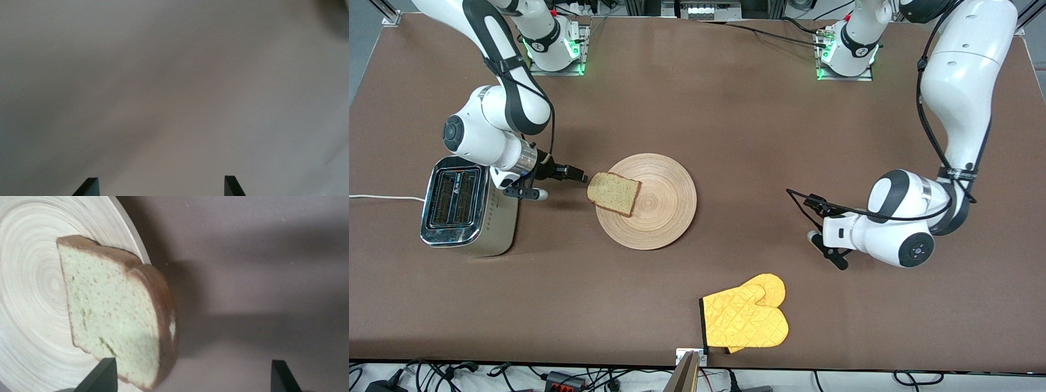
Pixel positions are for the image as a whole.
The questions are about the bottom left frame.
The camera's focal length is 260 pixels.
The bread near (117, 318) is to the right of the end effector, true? No
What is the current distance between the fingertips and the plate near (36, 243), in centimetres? 23.9 cm
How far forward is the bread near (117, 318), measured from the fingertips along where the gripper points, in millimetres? 48 mm
